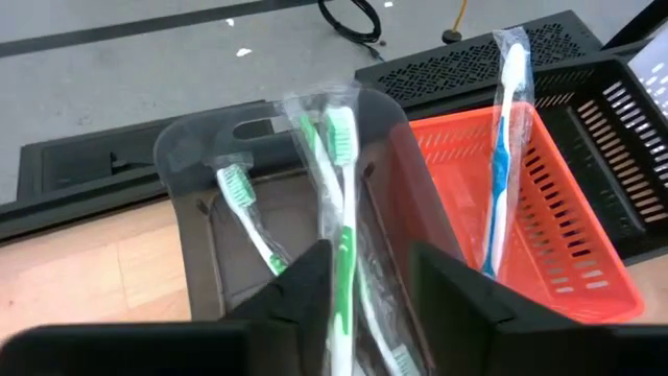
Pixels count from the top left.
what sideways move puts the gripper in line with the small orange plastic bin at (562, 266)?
Should be 0.149 metres to the right.

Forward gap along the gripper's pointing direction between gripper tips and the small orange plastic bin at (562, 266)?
Roughly 0.108 metres.

